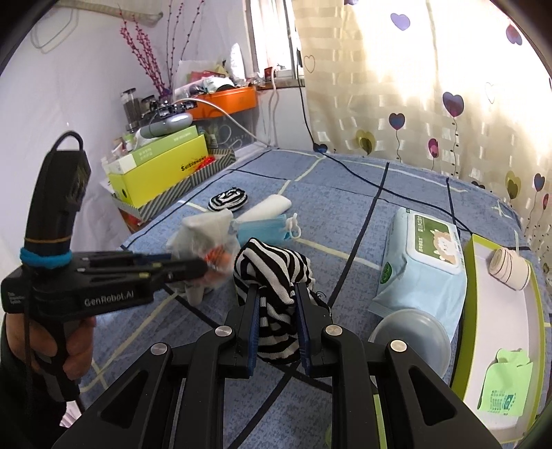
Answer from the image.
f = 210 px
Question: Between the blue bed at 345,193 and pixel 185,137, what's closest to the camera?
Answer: The blue bed at 345,193.

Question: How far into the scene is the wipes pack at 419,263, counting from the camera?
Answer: 15.6 cm.

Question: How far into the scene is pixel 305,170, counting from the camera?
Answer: 47.3 cm.

